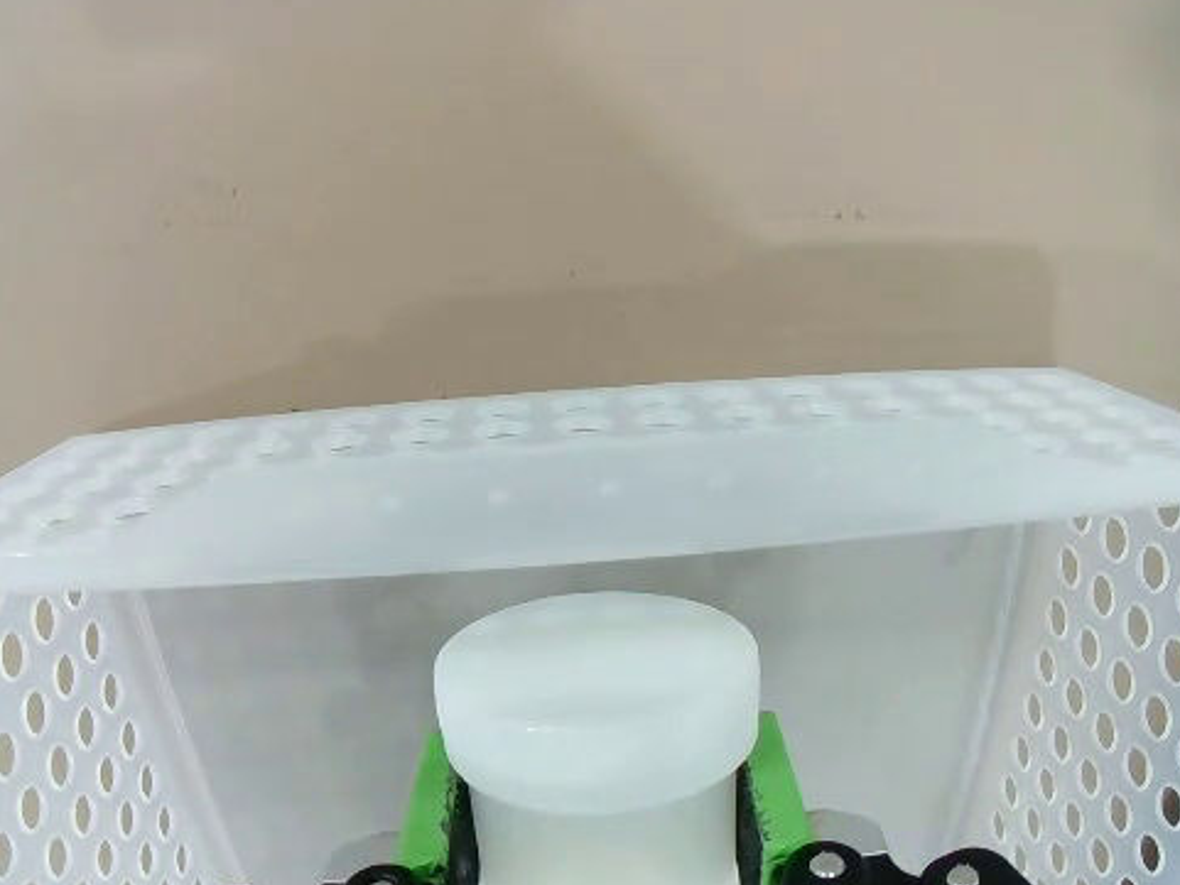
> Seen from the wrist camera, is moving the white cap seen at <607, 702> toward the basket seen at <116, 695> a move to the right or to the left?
left
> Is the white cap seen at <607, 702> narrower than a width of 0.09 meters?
yes
